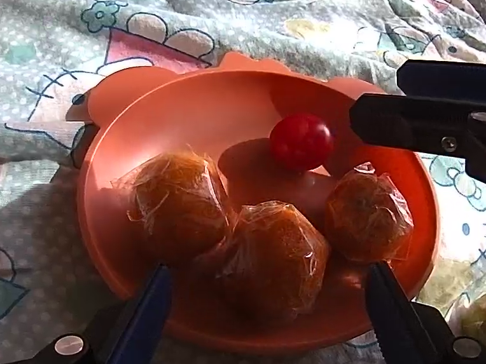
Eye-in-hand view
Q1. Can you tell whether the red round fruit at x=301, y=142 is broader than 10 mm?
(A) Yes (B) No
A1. (A) Yes

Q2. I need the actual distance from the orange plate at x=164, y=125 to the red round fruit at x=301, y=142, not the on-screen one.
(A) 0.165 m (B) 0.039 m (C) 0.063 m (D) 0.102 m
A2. (C) 0.063 m

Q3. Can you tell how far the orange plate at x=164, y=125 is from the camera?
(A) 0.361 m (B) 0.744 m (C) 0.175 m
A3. (C) 0.175 m

